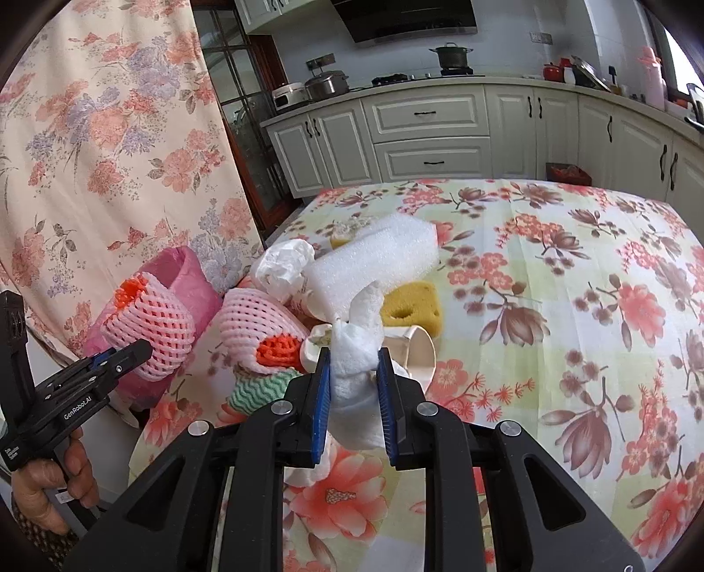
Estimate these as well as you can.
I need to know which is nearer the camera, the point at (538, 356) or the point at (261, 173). The point at (538, 356).
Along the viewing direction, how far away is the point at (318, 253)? 37.7cm.
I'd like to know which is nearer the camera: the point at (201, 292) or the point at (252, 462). The point at (252, 462).
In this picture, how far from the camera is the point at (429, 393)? 19.2cm.
